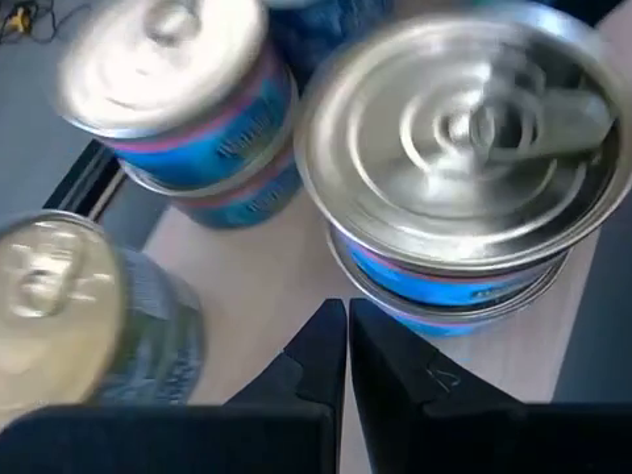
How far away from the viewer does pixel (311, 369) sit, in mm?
68 mm

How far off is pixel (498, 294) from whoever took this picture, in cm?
12.7 cm

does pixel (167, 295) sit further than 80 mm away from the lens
yes

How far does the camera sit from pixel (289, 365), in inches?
2.7 in

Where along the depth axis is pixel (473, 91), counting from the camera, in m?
0.119 m

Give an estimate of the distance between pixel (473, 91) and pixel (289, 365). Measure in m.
0.093 m

